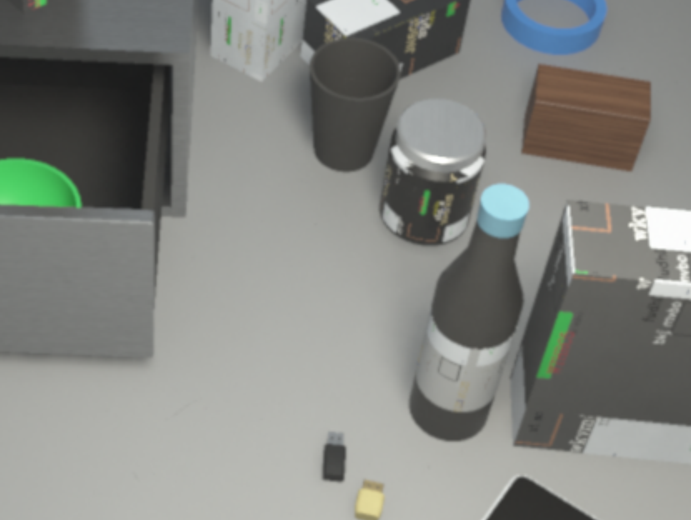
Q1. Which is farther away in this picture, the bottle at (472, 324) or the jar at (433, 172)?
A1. the jar

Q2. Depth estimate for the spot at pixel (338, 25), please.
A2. 48.7 inches

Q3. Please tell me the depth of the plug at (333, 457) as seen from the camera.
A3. 40.6 inches

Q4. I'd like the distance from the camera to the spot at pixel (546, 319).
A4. 38.6 inches

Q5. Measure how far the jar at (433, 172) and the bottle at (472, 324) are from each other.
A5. 7.6 inches

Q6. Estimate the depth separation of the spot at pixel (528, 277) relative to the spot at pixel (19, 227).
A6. 8.8 inches

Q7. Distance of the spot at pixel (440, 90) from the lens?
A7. 51.2 inches

